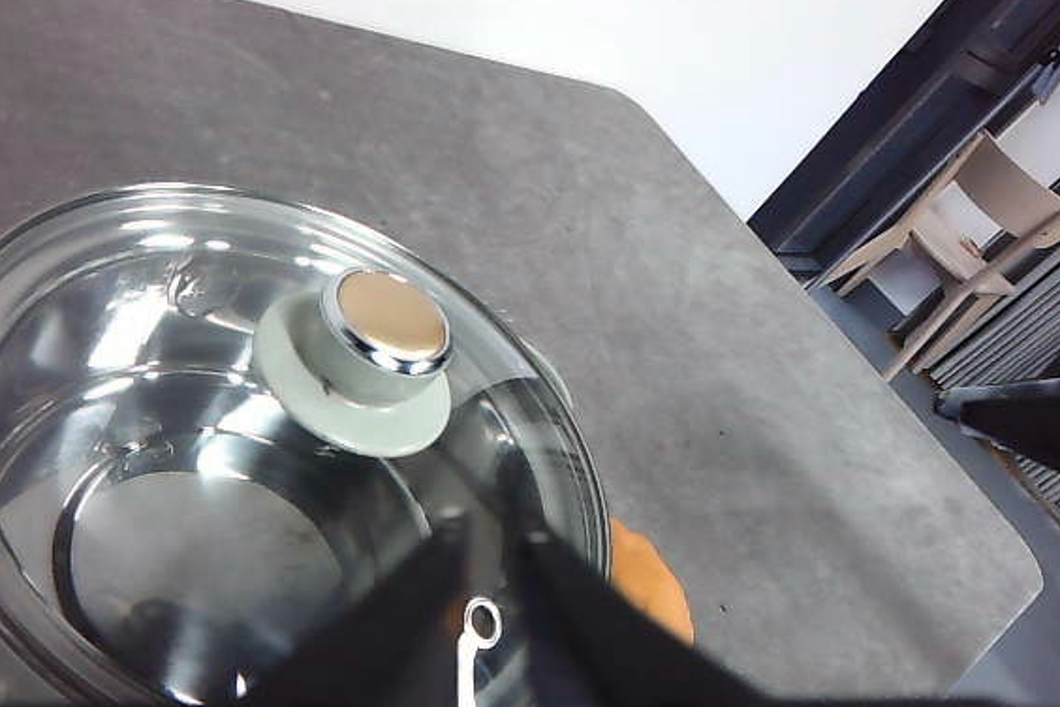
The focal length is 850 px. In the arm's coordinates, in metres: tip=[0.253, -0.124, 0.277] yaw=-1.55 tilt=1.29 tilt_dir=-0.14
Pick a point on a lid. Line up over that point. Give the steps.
Lid: pixel (155, 506)
Where the gripper would land: below the image
Offset right in the image ~ -0.042 m
Offset up in the image ~ 0.173 m
Image right, in the arm's axes = (cos(yaw), sin(yaw)) = (cos(-1.55), sin(-1.55)) = (0.021, -1.000)
Image up, in the arm's axes = (-sin(yaw), cos(yaw)) = (1.000, 0.021)
Move = offset right * image right + offset up * image up = -0.042 * (0.021, -1.000) + 0.173 * (1.000, 0.021) = (0.172, 0.046) m
Goal = tip + move = (0.253, -0.124) + (0.172, 0.046) = (0.425, -0.078) m
Distance to move = sqrt(0.172**2 + 0.046**2) = 0.178 m
Lined up before moving (within 0.02 m)? 0.178 >= 0.02, so no
